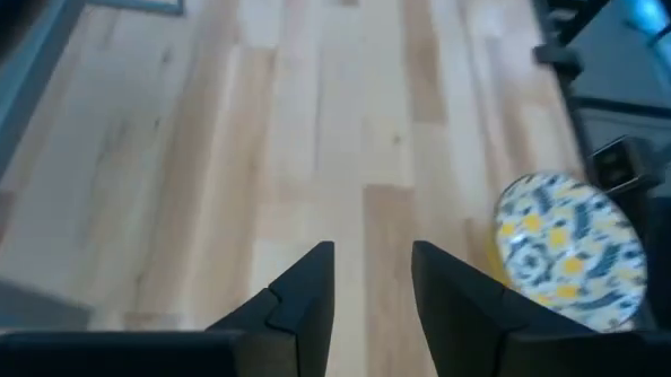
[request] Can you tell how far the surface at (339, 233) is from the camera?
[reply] roughly 30.0 cm
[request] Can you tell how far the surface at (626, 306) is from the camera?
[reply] roughly 25.2 cm
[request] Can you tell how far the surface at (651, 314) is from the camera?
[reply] roughly 30.9 cm
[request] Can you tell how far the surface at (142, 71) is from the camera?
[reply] roughly 34.1 cm
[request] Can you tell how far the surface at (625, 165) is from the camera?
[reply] roughly 32.4 cm
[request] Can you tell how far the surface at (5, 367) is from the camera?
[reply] roughly 3.6 cm
